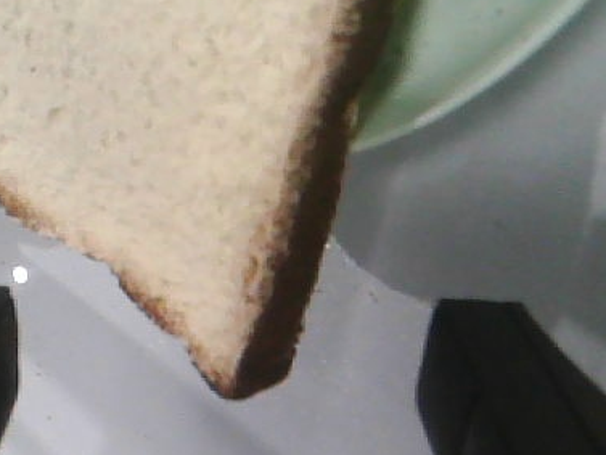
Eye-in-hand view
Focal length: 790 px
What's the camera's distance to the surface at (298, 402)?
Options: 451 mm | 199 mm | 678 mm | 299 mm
199 mm
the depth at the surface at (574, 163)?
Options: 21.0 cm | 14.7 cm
14.7 cm
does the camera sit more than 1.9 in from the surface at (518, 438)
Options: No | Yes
Yes
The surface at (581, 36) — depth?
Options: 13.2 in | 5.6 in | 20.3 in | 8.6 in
5.6 in
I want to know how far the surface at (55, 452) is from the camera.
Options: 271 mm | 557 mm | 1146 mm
271 mm
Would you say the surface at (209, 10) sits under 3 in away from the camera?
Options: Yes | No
No
